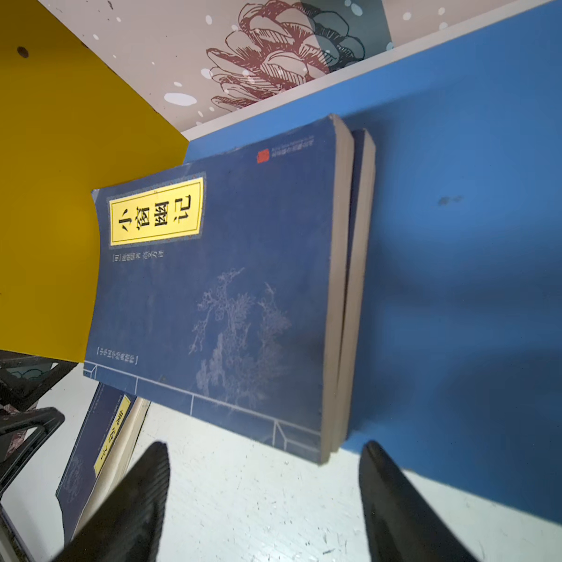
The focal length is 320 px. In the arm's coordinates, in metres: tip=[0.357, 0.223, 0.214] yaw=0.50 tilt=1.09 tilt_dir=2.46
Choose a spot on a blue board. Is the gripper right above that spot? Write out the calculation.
Blue board: pixel (535, 383)
Going straight down, the gripper lands at: (309, 455)
Offset right in the image ≈ 0.074 m
Offset up in the image ≈ 0.019 m
Image right, in the arm's axes = (cos(yaw), sin(yaw)) = (cos(0.50), sin(0.50)) = (0.878, 0.479)
Image up, in the arm's axes = (-sin(yaw), cos(yaw)) = (-0.479, 0.878)
Move = offset right · image right + offset up · image up = 0.074 · (0.878, 0.479) + 0.019 · (-0.479, 0.878) = (0.056, 0.052) m
Target = tip + move = (0.357, 0.223) + (0.056, 0.052) = (0.413, 0.275) m
Distance to move = √(0.056² + 0.052²) = 0.076 m
Lined up (within 0.02 m)? 0.076 ≥ 0.02, so no
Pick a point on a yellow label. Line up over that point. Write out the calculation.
Yellow label: pixel (160, 213)
Going straight down, the gripper lands at: (309, 455)
Offset right in the image ≈ -0.077 m
Offset up in the image ≈ 0.124 m
Image right, in the arm's axes = (cos(yaw), sin(yaw)) = (cos(0.50), sin(0.50)) = (0.878, 0.479)
Image up, in the arm's axes = (-sin(yaw), cos(yaw)) = (-0.479, 0.878)
Move = offset right · image right + offset up · image up = -0.077 · (0.878, 0.479) + 0.124 · (-0.479, 0.878) = (-0.127, 0.072) m
Target = tip + move = (0.357, 0.223) + (-0.127, 0.072) = (0.230, 0.295) m
Distance to move = √((-0.127)² + 0.072²) = 0.146 m
Lined up to begin with (within 0.02 m)? 0.146 ≥ 0.02, so no
